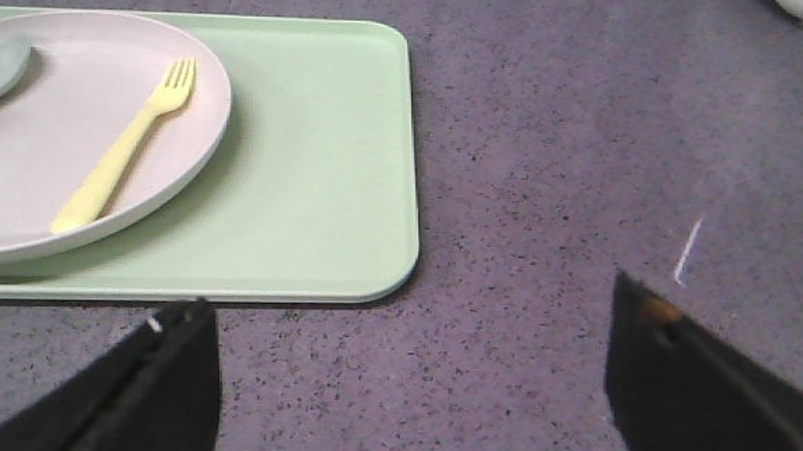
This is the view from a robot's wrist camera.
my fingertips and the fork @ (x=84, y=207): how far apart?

About 309 mm

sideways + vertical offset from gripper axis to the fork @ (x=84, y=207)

Left: 174 mm, down: 86 mm

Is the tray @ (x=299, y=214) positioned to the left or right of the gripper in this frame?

Left

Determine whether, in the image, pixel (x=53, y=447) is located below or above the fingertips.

Below

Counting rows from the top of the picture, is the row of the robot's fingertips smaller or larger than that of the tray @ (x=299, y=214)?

Larger

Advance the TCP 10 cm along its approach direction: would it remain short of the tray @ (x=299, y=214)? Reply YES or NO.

YES

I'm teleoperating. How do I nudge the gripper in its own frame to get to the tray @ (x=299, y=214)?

Left: 59 mm, down: 93 mm, forward: 248 mm

